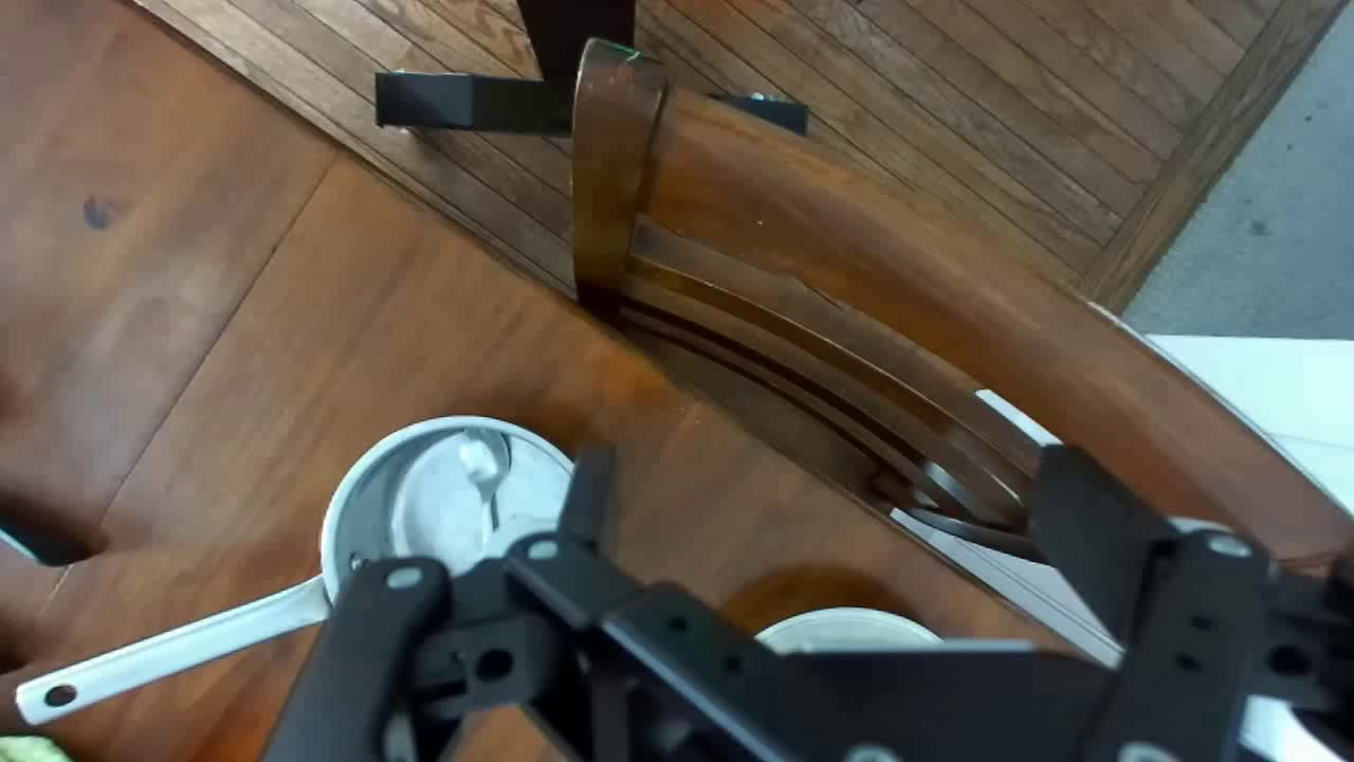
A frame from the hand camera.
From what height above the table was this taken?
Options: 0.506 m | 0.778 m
0.506 m
